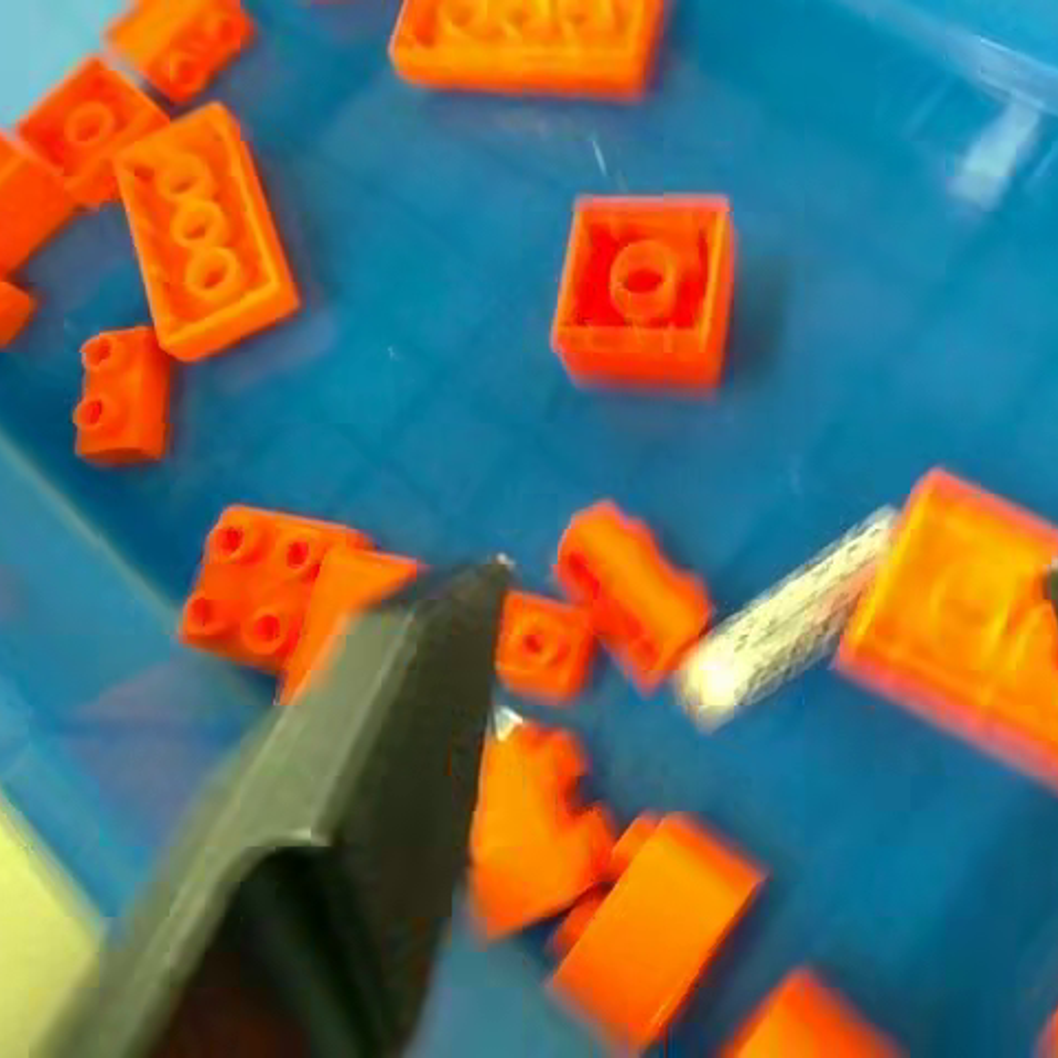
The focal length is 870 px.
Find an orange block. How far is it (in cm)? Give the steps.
Pixel: (219, 285)
Edge pixels: (140, 253), (267, 211)
Size in the image = sqrt((267 - 140)^2 + (253 - 211)^2) = 134 px
Physical size ≈ 3.0 cm
Distance = focal length * physical size / size in the image = 870 * 3.0 / 134 = 19.5 cm
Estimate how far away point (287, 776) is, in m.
0.06
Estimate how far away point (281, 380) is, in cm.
19.2
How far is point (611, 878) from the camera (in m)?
0.14
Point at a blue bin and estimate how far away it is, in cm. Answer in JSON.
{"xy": [1052, 232], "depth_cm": 16.8}
